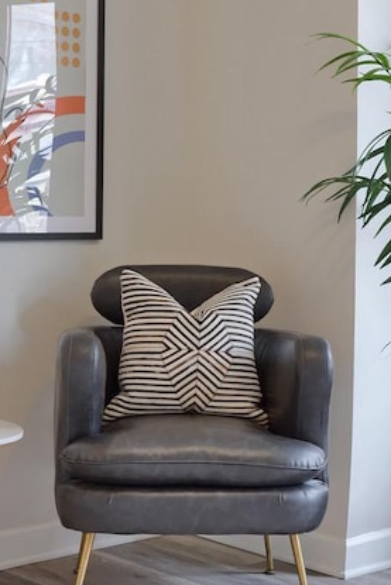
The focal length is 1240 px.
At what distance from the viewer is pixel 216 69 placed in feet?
13.9

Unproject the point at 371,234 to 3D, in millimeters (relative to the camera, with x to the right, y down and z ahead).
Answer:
(544, -179, 3809)

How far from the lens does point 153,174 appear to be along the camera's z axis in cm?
428

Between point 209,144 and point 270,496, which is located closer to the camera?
point 270,496

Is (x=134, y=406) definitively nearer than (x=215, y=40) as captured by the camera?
Yes

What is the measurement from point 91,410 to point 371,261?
1.03 metres

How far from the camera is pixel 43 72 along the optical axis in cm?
390

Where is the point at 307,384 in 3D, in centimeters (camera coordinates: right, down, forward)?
(31, 25, 343)

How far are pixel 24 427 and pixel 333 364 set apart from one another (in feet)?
3.31

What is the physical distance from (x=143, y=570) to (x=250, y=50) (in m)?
1.72

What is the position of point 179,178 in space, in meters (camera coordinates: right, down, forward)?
(-0.05, -0.40, 4.37)

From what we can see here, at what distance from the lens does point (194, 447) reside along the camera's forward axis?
10.7 ft

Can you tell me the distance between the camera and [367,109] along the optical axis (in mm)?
3797

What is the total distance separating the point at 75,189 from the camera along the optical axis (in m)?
4.02

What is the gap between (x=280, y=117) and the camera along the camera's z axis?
403cm

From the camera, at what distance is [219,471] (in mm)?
3242

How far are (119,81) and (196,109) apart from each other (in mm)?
325

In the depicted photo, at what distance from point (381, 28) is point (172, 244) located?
41.6 inches

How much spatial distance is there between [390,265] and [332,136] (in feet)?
1.46

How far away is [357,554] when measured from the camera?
3845 millimetres
